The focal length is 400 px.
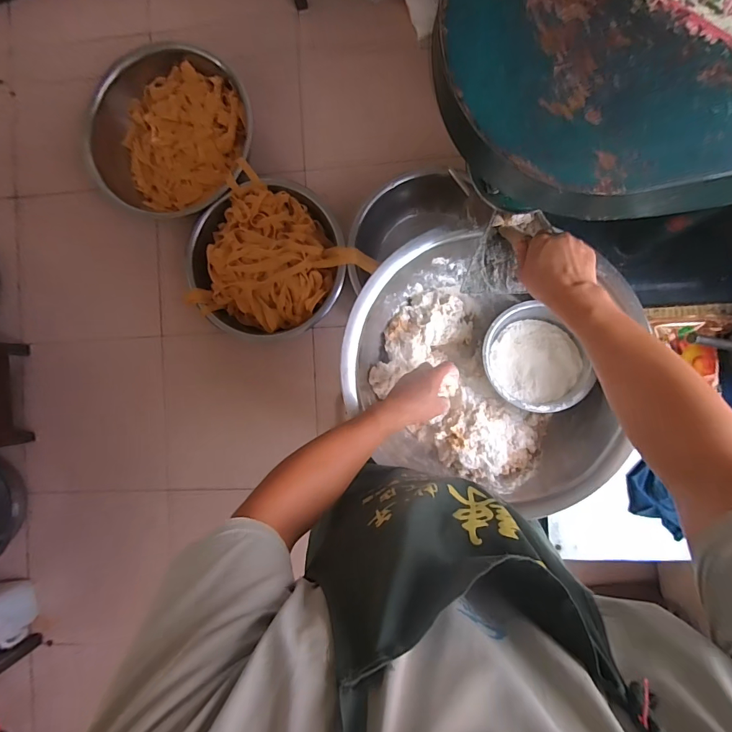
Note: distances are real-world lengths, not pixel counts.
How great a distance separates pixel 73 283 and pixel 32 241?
225mm

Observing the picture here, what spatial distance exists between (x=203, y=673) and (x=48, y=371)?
70.22 inches

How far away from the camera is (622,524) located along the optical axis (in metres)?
0.90

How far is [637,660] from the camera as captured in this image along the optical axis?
0.26 meters

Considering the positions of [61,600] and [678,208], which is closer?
[678,208]

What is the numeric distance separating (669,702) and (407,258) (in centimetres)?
57.2

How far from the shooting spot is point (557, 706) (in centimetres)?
22.8

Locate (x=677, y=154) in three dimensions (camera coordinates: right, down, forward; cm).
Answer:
(24.1, -16.4, 31.3)

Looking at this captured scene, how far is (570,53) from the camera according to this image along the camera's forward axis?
0.32m

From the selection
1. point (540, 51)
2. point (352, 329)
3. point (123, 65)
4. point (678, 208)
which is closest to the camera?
point (540, 51)

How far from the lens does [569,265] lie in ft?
1.59

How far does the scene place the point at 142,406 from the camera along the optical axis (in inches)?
62.42

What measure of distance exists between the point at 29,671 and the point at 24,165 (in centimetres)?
196.5

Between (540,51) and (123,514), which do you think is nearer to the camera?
(540,51)

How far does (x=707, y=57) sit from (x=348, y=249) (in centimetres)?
106.1

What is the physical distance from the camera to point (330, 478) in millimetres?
475

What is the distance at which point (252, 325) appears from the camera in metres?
1.40

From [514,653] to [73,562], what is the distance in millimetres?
1869

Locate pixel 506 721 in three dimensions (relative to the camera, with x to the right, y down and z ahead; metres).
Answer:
(0.072, 0.183, 0.208)

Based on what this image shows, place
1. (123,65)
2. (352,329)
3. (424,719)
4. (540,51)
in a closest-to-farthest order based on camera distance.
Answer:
(424,719) < (540,51) < (352,329) < (123,65)

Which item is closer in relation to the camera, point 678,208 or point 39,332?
point 678,208

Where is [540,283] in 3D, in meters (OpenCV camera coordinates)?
(0.213, -0.101, 0.495)

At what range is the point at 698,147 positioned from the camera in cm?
31.1
